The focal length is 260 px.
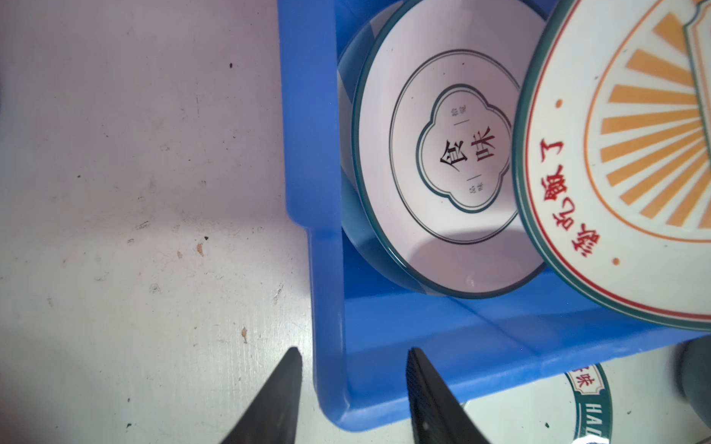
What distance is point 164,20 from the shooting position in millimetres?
155

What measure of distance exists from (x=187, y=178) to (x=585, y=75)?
22.0cm

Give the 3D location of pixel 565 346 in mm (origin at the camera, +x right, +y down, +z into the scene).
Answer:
(111, 61, 136)

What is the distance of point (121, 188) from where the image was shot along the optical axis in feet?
0.510

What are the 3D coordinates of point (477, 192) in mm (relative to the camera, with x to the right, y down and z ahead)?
(92, -21, 194)

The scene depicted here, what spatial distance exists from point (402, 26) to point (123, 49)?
17.0 cm

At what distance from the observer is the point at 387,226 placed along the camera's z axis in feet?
0.527

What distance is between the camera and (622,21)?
10.4cm

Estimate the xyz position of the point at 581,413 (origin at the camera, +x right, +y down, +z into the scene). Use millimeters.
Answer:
(226, 179, 259)

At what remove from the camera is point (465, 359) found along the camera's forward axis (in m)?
0.127

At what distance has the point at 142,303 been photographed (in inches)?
6.40

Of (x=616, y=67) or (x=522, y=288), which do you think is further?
(x=522, y=288)

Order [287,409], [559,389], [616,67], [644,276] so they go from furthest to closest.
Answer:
1. [559,389]
2. [644,276]
3. [616,67]
4. [287,409]

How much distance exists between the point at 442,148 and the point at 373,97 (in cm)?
6.2

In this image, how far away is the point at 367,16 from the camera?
18.2cm

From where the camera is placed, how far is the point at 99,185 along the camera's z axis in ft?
0.500

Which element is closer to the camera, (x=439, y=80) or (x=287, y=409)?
(x=287, y=409)

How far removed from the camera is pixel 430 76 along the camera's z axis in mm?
174

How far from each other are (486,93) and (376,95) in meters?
0.092

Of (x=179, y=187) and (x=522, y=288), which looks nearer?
(x=179, y=187)

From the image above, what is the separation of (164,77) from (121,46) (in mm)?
26

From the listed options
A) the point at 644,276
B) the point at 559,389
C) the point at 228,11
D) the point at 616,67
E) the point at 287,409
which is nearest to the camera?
the point at 287,409

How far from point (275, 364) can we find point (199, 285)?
0.076 metres
